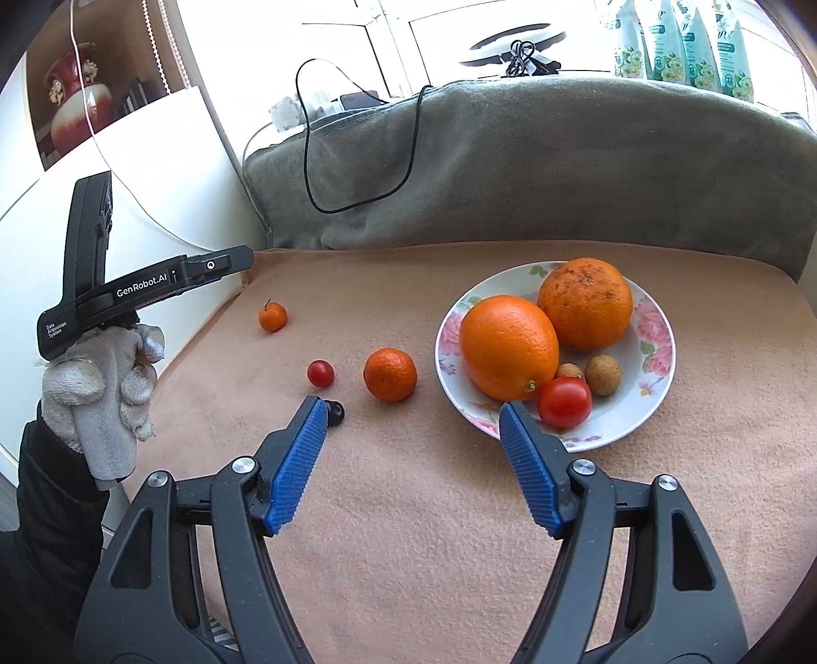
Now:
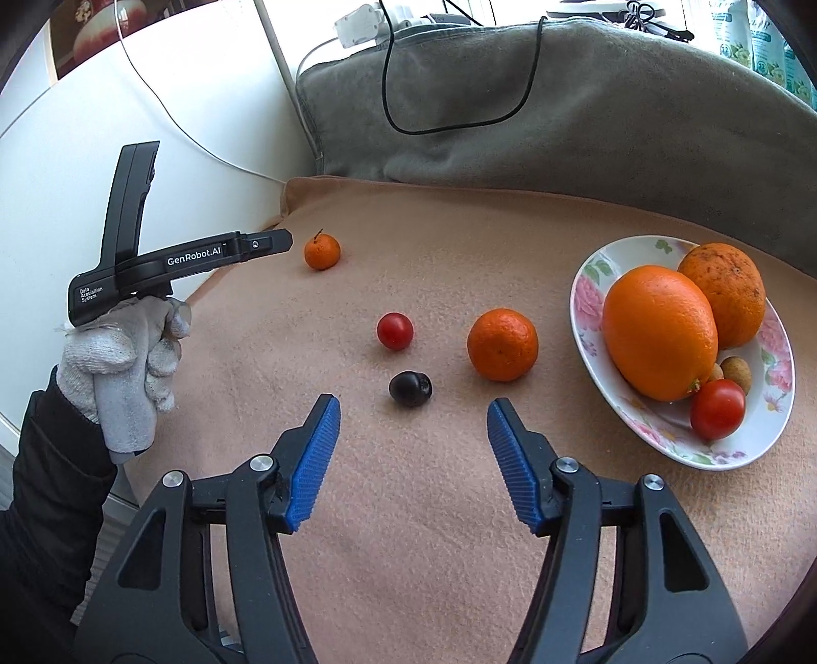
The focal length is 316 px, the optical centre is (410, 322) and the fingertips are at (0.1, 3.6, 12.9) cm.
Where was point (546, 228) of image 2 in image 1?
[443, 274]
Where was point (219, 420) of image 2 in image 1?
[202, 451]
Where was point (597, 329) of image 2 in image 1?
[462, 353]
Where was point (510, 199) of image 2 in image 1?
[417, 253]
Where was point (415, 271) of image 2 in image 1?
[339, 325]
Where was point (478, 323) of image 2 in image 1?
[368, 361]
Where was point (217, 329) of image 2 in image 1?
[196, 386]
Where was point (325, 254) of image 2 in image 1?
[274, 319]
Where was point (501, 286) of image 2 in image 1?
[400, 329]
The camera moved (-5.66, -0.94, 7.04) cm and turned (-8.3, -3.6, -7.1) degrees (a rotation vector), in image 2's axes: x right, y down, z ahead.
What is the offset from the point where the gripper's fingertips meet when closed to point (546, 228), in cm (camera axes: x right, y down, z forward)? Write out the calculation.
Match in image 1: (443, 274)
Lens distortion: too large to triangulate
Estimated depth: about 26.0 cm
Right of the camera: about 12.4 cm
Down from the camera: about -8.6 cm
Offset = (right, down, depth) - fingertips = (12.4, -8.6, 26.0) - (0.1, 3.6, 12.9) = (12.3, -12.2, 13.1) cm
Would closing now pinch that exact spot? no
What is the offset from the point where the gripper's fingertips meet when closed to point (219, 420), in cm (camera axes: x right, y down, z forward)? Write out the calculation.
Match in image 1: (202, 451)
Lens distortion: too large to triangulate
Estimated depth: about 20.5 cm
Right of the camera: about -14.9 cm
Down from the camera: about 7.6 cm
Offset = (right, down, depth) - fingertips = (-14.9, 7.6, 20.5) - (0.1, 3.6, 12.9) = (-15.0, 4.0, 7.6) cm
Would closing now pinch that exact spot? no
